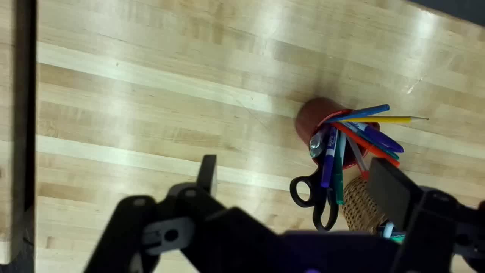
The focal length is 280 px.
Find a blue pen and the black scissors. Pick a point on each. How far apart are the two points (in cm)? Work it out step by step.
Blue pen: pixel (361, 113), depth: about 34.0 cm
Black scissors: pixel (322, 193), depth: about 33.8 cm
Offset in the image plane: about 10.9 cm
Depth offset = 34.0 - 33.8 = 0.2 cm
Straight-line distance = sqrt(offset in the image plane^2 + depth offset^2) = sqrt(10.9^2 + 0.2^2) = 10.9 cm
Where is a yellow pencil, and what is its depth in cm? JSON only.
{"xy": [384, 118], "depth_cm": 34.5}
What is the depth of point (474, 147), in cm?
50.9
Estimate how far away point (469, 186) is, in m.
0.544
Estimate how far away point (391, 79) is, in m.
0.436
